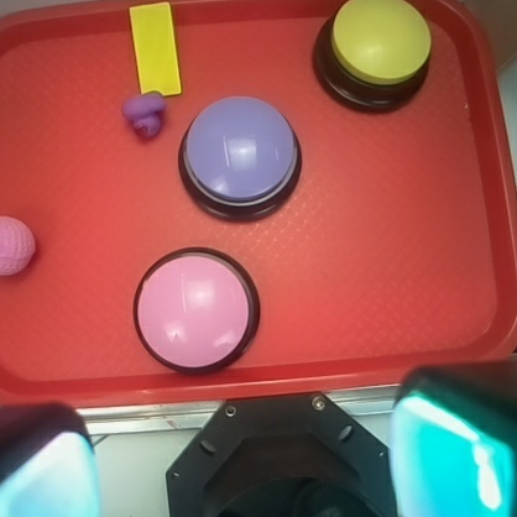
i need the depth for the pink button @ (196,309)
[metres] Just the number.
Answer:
0.259
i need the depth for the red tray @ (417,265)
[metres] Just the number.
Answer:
0.297
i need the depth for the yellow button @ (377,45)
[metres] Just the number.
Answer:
0.279
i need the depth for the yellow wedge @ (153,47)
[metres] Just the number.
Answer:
0.296
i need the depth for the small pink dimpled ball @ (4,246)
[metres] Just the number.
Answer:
0.266
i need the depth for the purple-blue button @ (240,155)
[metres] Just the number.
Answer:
0.270
